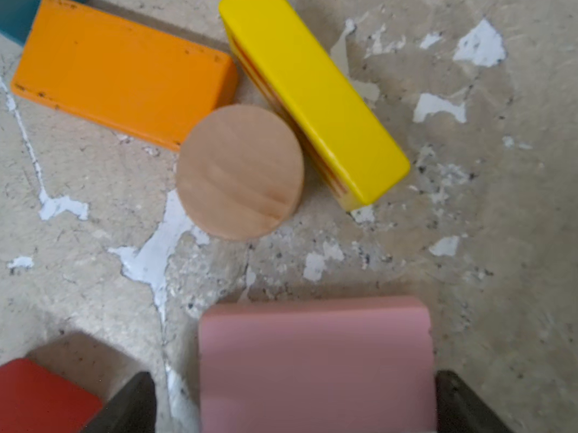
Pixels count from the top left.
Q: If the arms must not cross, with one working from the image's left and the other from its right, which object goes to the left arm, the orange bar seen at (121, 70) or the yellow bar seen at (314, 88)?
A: The orange bar.
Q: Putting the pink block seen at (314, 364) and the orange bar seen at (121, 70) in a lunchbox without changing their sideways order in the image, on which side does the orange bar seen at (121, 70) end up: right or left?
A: Left.
